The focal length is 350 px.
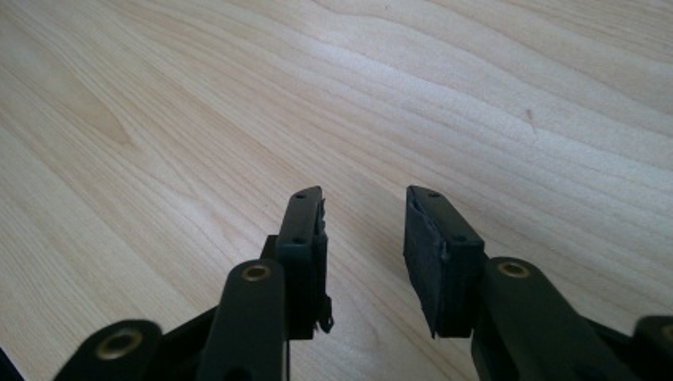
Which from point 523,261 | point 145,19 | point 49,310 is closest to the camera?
point 523,261

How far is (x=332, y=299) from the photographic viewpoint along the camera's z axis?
0.437ft

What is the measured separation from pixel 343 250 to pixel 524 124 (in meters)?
0.083

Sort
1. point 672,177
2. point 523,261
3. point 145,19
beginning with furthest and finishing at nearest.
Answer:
point 145,19
point 672,177
point 523,261

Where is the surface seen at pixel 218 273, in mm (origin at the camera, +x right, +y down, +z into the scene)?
(-51, 36, 148)

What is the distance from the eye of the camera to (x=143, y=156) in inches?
6.76

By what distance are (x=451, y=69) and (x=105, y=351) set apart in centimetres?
14.0

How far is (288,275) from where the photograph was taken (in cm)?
7.1

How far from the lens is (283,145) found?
0.500ft

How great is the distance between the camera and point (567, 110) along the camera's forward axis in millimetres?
125

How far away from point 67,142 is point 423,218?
0.201m

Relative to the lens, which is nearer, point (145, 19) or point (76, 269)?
point (76, 269)

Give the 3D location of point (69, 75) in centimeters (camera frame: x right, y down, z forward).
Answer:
(-15.5, -6.6, 19.8)

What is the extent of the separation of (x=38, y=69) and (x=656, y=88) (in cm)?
30.5

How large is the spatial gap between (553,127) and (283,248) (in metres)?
0.111

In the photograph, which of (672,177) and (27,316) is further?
(27,316)

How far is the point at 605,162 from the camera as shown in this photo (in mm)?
118

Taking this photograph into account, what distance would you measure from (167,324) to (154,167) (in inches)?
2.91

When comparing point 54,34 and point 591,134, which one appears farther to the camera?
point 54,34

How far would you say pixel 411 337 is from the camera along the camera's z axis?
0.123 m

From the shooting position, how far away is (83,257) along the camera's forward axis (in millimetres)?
169

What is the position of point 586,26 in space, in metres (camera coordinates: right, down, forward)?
(0.094, -0.062, 0.129)

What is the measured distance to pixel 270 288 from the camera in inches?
2.48
